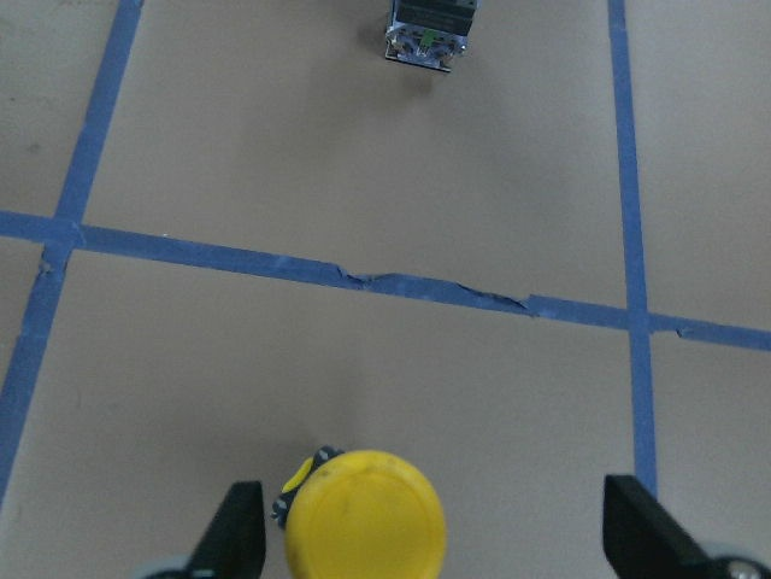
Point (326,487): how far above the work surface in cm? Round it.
5 cm

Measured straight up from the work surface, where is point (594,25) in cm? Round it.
0 cm

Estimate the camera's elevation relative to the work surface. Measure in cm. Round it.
22 cm

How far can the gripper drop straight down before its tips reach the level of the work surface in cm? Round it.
5 cm

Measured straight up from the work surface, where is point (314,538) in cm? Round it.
5 cm

